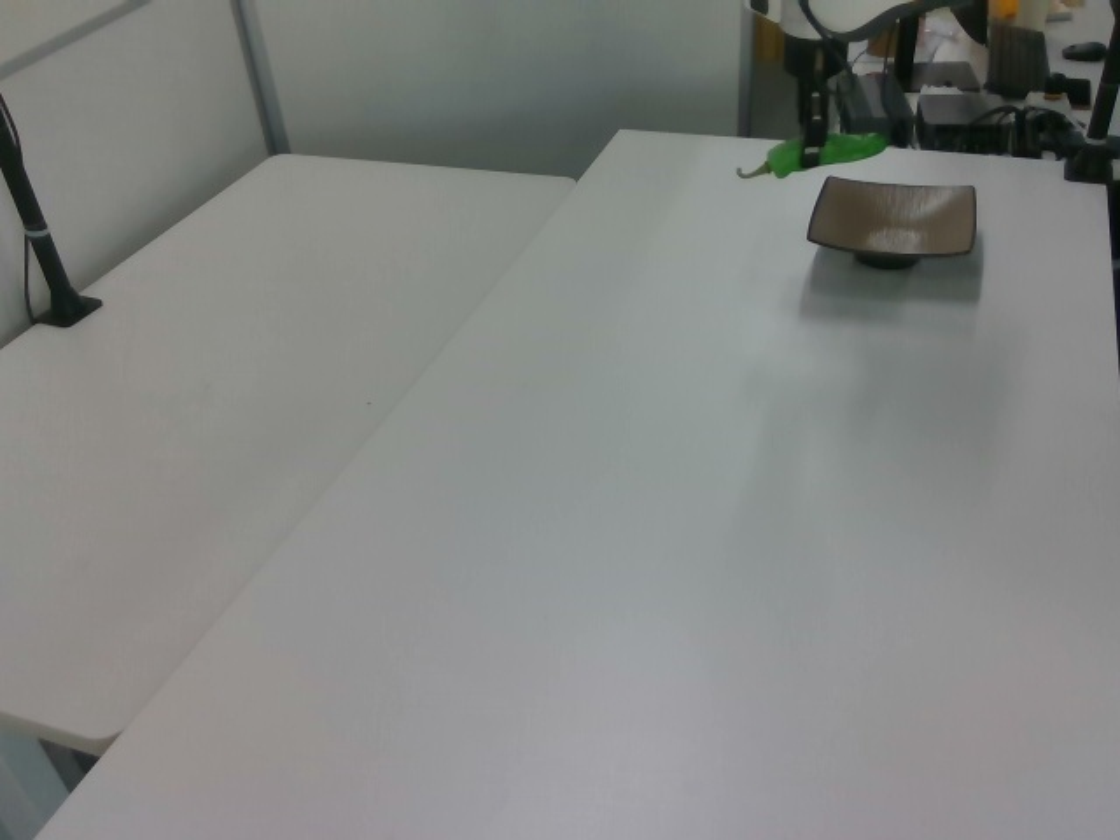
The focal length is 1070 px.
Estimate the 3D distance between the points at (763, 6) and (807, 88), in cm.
10.7
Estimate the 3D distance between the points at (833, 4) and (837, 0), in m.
0.005
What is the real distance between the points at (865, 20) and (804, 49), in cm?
17.9
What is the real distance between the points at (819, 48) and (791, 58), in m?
0.033
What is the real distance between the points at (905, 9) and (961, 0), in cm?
5.3
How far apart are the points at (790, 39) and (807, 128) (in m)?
0.103
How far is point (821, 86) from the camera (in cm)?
124.8
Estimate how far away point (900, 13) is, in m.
1.026
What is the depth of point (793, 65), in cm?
124.3
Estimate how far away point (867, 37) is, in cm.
106.8
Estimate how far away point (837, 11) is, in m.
1.048
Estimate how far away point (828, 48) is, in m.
1.212
